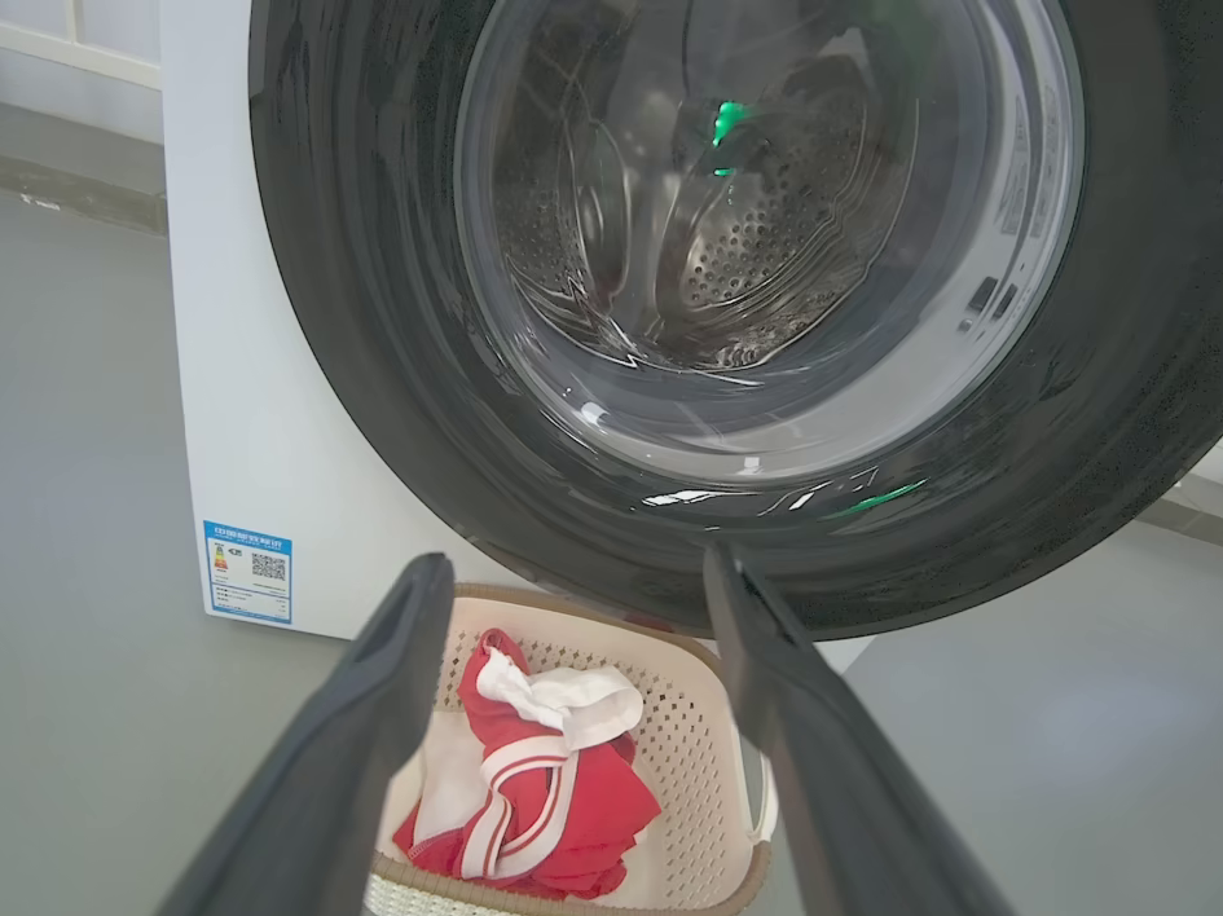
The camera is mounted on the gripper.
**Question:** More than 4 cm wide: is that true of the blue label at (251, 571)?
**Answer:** yes

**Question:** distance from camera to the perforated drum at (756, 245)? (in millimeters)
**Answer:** around 382 mm

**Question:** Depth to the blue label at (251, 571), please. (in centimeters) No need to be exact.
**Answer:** around 50 cm

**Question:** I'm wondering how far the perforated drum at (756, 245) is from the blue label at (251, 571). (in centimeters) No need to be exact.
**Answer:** around 45 cm

